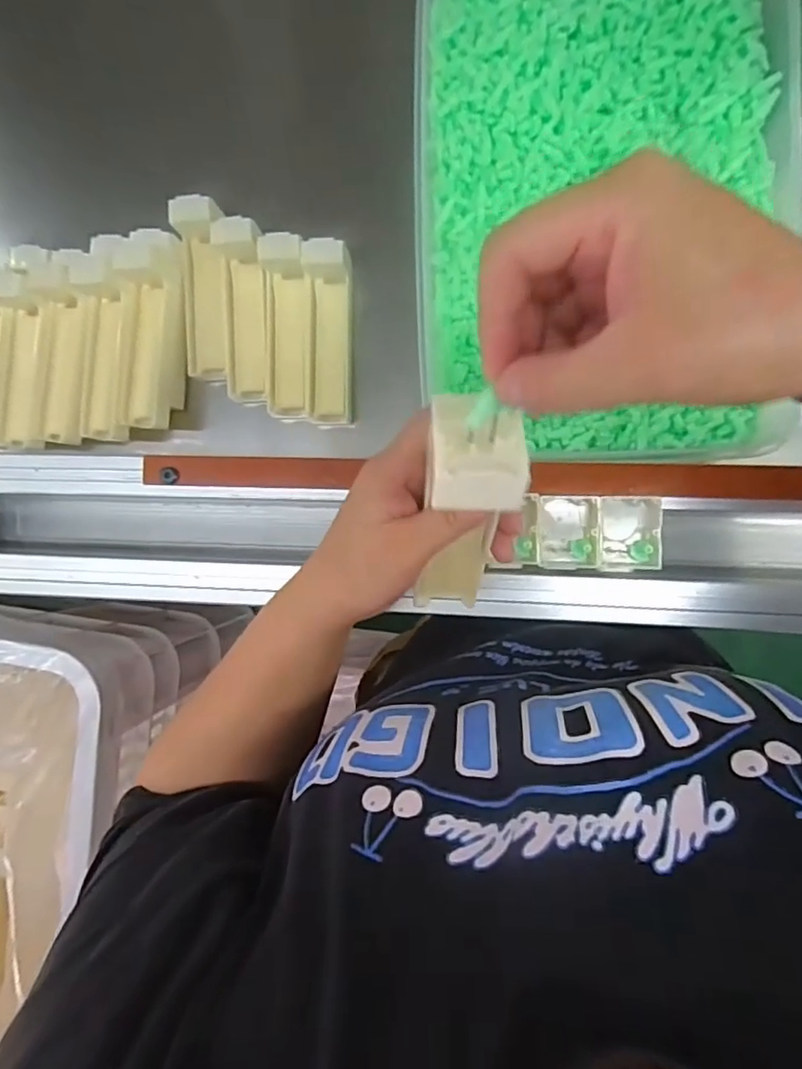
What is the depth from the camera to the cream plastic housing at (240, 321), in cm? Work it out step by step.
Edges: (234, 216), (254, 403)
Real size parallel to the image plane ≈ 16.0 cm
Size in pixels = √((254 − 234)² + (403 − 216)²) = 188 px
Focal length ≈ 590 px
Depth = focal length × real size / size in pixels = 590 × 16.0 / 188 = 50.2 cm
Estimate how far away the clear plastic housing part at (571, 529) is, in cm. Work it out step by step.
Edges: (567, 496), (567, 569)
Real size parallel to the image plane ≈ 4.5 cm
Size in pixels = 569 − 496 = 73 px
Depth = focal length × real size / size in pixels = 590 × 4.5 / 73 = 36.4 cm
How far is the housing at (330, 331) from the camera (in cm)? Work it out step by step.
Edges: (324, 237), (336, 425)
Real size parallel to the image plane ≈ 15.7 cm
Size in pixels = √((336 − 324)² + (425 − 237)²) = 188 px
Depth = focal length × real size / size in pixels = 590 × 15.7 / 188 = 49.3 cm
